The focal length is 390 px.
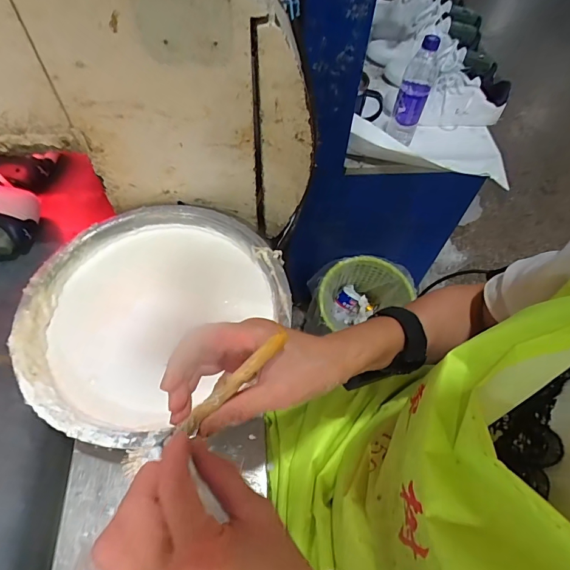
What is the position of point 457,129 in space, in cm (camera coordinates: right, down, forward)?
(38.8, -34.8, 87.5)

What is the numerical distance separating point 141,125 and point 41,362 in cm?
31.0

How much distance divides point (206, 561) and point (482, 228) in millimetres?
1565

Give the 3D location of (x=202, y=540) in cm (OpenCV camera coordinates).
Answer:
(-4.0, 12.4, 19.0)

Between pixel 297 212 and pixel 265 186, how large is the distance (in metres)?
0.077

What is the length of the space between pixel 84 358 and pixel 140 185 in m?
0.250

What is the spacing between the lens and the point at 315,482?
47.2cm

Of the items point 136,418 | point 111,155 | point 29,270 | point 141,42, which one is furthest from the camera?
point 29,270

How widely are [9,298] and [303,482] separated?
533mm

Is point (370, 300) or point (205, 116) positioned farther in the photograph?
point (370, 300)

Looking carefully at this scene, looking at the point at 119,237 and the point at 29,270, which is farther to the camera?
the point at 29,270

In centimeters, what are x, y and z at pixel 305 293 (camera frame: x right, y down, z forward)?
(6.7, 2.8, 125.6)

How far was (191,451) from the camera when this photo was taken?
0.765ft

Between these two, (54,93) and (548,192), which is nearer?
(54,93)

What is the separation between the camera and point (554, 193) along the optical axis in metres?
1.579

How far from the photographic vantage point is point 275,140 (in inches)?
20.19

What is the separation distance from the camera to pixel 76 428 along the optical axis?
0.416 m

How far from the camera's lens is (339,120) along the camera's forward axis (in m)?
0.761

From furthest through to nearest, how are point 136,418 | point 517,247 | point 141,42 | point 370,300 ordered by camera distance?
point 517,247 → point 370,300 → point 136,418 → point 141,42

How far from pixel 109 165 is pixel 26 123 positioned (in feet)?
0.323

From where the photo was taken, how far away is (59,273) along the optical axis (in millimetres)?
528

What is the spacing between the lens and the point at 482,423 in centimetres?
18.7

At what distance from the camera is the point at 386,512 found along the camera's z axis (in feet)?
1.024
